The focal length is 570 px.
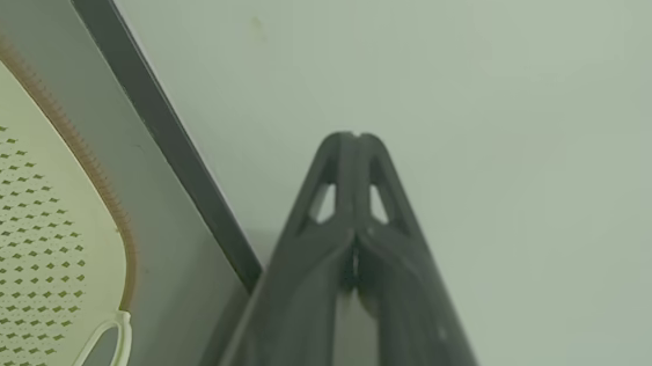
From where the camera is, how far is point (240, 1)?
2.046ft

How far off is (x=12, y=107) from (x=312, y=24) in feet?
1.04

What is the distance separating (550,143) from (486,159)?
0.08m

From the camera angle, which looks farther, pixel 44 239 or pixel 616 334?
pixel 616 334

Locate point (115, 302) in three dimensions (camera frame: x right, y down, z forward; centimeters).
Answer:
(-18.4, 10.6, 50.9)

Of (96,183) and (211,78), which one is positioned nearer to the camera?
(96,183)

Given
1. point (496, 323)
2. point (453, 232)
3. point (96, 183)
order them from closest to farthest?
point (96, 183)
point (453, 232)
point (496, 323)

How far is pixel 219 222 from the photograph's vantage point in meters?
0.83

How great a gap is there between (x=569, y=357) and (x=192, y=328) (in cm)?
55.4

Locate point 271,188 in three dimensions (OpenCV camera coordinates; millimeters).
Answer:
(-72, 8, 781)

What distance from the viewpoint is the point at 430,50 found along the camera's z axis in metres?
0.61

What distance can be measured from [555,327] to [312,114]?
0.47 m

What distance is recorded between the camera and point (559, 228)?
71.0cm

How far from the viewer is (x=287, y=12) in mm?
618

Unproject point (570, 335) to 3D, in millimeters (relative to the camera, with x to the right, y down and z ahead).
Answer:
(358, 222, 818)

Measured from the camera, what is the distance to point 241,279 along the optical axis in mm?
896

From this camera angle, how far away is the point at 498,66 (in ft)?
1.97

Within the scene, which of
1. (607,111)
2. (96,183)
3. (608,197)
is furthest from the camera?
(608,197)

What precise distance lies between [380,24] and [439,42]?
6.8cm

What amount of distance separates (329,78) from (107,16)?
0.28 metres

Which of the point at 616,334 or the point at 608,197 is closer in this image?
the point at 608,197

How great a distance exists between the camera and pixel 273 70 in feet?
2.19

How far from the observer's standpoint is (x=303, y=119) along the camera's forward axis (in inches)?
27.66
